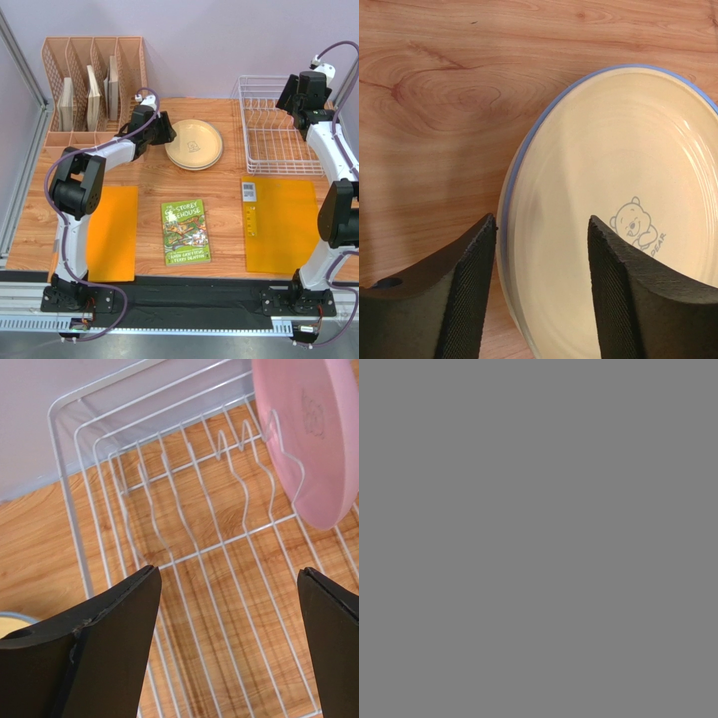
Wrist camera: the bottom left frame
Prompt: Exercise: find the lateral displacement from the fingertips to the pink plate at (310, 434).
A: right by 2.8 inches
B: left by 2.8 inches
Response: A

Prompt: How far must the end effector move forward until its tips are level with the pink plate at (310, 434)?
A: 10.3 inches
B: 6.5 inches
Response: B

